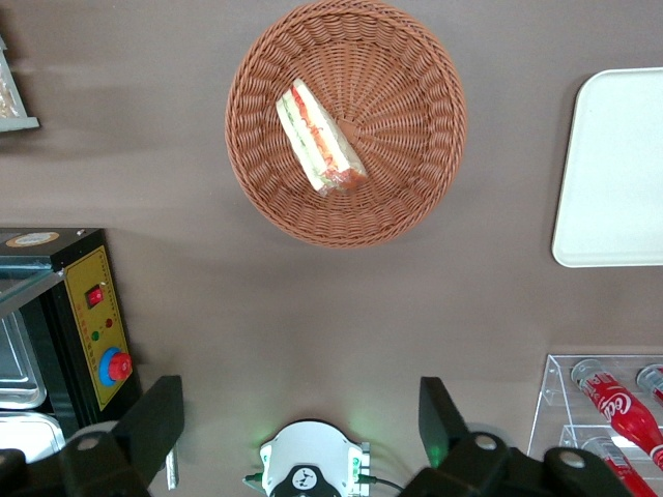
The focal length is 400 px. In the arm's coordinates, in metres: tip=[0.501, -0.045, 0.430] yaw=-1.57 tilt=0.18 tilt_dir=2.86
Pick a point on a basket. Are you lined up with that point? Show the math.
Basket: pixel (374, 66)
Spot straight below the gripper: (338, 191)
Gap right in the image ≈ 0.047 m
Gap up in the image ≈ 0.156 m
Image right, in the arm's axes = (cos(yaw), sin(yaw)) = (cos(-1.57), sin(-1.57)) = (0.001, -1.000)
Image up, in the arm's axes = (-sin(yaw), cos(yaw)) = (1.000, 0.001)
Move = gap right * image right + gap up * image up = 0.047 * (0.001, -1.000) + 0.156 * (1.000, 0.001) = (0.156, -0.047) m
New position = tip + move = (0.501, -0.045) + (0.156, -0.047) = (0.657, -0.092) m
Distance to move = sqrt(0.156^2 + (-0.047)^2) = 0.163 m
Lined up (within 0.02 m)? 0.163 >= 0.02, so no
